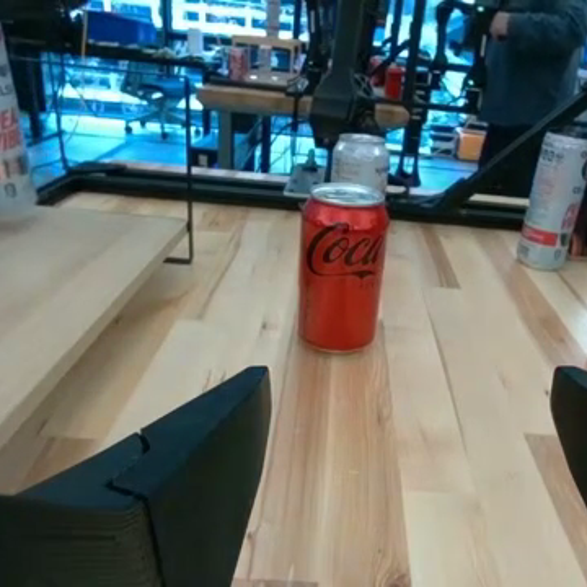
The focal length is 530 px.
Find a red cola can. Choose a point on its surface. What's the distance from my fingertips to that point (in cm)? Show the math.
Where the fingertips would meet: at (413, 390), depth ≈ 11.0 cm
Red cola can: at (341, 266), depth ≈ 37.5 cm
Ahead = object depth - fingertip depth = 37.5 - 11.0 = 26.5 cm
Right of the fingertips ≈ -2.6 cm
Down from the fingertips ≈ -4.2 cm
Straight-line distance = √(ahead² + right² + down²) = √(26.5² + (-2.6)² + (-4.2)²) = 27.0 cm
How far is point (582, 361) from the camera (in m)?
0.45
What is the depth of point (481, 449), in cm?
33.4
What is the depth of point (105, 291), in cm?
37.5
